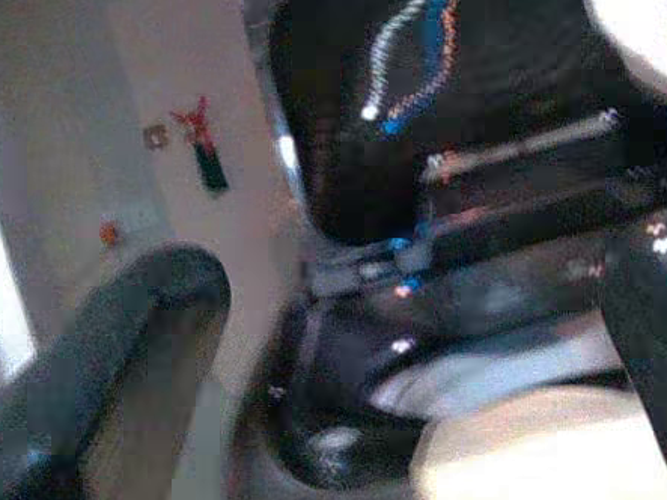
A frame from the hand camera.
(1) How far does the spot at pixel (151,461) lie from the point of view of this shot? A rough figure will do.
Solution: Approximately 3 inches.
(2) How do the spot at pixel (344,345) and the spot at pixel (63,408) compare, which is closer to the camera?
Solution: The spot at pixel (63,408).
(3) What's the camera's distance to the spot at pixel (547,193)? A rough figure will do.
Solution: Approximately 24 inches.
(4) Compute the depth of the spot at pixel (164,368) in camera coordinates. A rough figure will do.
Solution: Approximately 3 inches.
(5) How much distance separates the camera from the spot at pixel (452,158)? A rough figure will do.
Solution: Approximately 25 inches.
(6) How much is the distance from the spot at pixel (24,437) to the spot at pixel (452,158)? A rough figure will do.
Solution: Approximately 23 inches.
